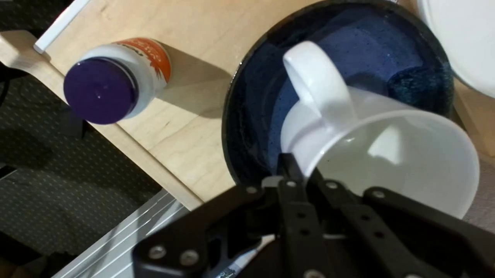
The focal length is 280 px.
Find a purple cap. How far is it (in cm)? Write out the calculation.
Pixel: (100, 90)
Endpoints: (72, 108), (128, 72)
Size in the image = sqrt((128 - 72)^2 + (108 - 72)^2) = 67 px
Real size: about 4.0 cm
Distance = focal length * real size / size in the image = 280 * 4.0 / 67 = 16.7 cm
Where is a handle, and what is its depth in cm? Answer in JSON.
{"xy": [315, 77], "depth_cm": 14.7}
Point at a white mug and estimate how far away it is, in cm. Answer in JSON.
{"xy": [377, 143], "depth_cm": 21.1}
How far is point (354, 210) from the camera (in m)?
0.101
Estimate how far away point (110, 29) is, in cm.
25.0
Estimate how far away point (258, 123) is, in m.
0.276
